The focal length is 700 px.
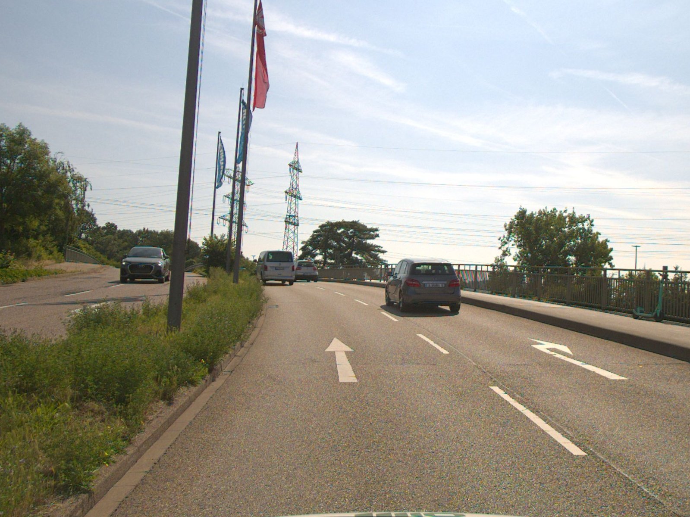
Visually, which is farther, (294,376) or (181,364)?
(294,376)

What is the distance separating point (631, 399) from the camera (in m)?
7.72

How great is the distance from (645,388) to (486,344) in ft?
14.5

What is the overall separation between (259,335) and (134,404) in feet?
25.5

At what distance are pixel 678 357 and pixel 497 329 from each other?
4.81m

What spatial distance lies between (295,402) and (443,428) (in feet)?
6.17

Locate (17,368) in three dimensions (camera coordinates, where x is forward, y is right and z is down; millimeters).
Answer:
(6137, -2824, 908)

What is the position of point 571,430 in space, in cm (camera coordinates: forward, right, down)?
(630, 207, 150)

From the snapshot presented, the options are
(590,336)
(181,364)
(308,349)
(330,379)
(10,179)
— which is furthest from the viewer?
(10,179)

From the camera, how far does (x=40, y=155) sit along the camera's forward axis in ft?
131

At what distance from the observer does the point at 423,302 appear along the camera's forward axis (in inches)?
761

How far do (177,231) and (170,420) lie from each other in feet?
16.1

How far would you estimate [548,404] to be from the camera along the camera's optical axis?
24.2 ft

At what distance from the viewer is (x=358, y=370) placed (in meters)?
9.61

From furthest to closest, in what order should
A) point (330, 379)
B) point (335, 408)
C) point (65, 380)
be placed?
1. point (330, 379)
2. point (335, 408)
3. point (65, 380)

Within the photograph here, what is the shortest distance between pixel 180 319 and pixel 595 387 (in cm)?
618

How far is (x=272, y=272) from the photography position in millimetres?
39394

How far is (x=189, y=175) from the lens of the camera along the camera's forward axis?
11.0m

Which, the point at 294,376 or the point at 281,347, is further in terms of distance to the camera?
the point at 281,347

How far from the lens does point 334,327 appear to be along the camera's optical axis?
15.7 meters

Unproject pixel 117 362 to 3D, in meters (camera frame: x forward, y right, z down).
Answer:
(6.68, -2.15, 0.94)

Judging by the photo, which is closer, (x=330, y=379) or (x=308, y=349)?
(x=330, y=379)

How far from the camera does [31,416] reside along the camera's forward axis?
5.27 m
